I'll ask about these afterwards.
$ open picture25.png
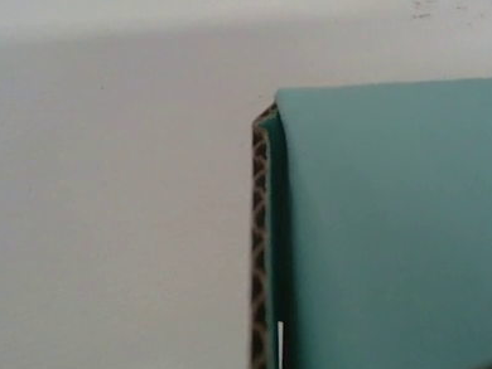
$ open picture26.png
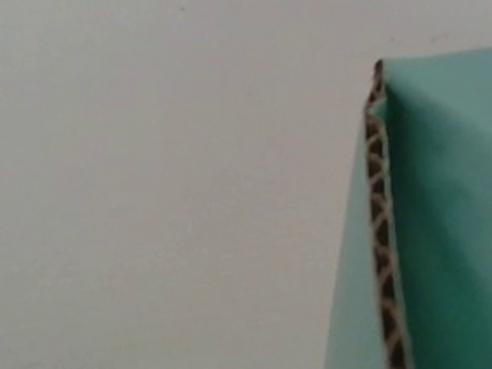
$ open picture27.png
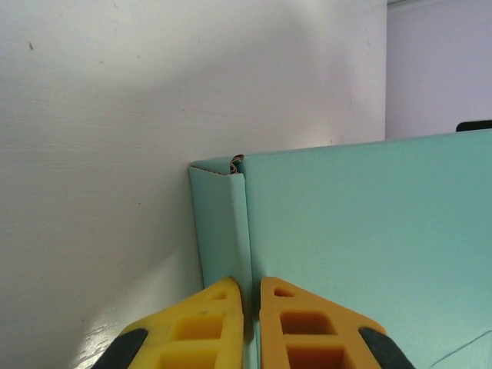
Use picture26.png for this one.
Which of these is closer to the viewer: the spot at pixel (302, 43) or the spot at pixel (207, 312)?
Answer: The spot at pixel (207, 312) is the nearer one.
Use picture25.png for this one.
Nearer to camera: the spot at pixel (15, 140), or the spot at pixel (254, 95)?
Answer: The spot at pixel (15, 140), it seems.
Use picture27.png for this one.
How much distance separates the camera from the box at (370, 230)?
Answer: About 110 mm.
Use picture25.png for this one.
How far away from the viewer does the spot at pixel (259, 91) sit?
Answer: It's roughly 255 mm from the lens.
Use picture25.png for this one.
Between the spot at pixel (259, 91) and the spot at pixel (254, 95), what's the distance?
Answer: Somewhere around 4 mm.
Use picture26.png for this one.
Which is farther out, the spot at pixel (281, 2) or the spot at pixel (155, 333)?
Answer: The spot at pixel (281, 2) sits farther back.
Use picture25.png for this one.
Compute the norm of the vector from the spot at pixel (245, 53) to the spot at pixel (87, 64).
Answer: Approximately 79 mm.
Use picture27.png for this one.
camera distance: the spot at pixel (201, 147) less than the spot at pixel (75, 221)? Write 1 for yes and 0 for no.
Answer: 0
